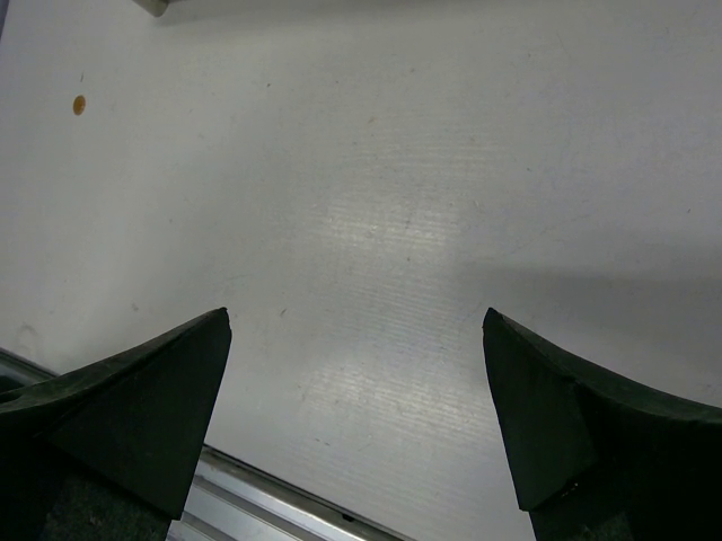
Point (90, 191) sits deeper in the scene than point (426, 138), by 16.6 cm.
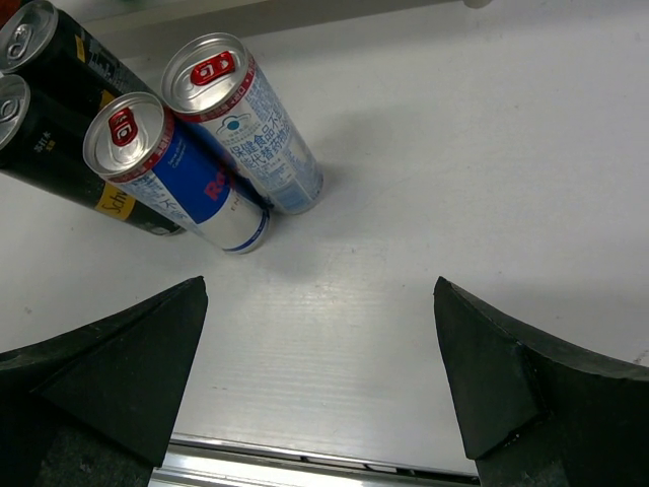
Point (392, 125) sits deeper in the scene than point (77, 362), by 24.3 cm.
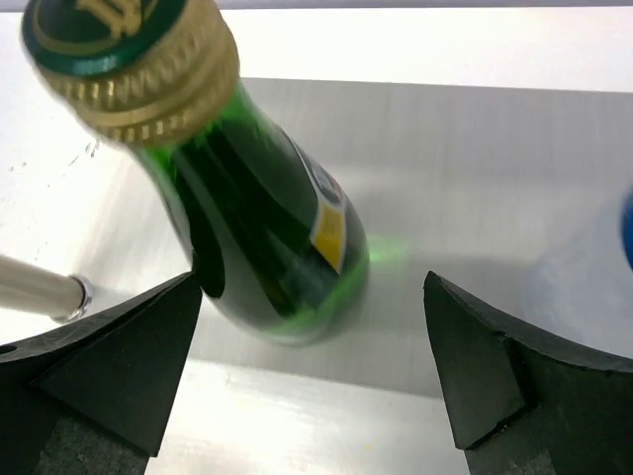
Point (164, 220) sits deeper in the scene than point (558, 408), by 18.9 cm.
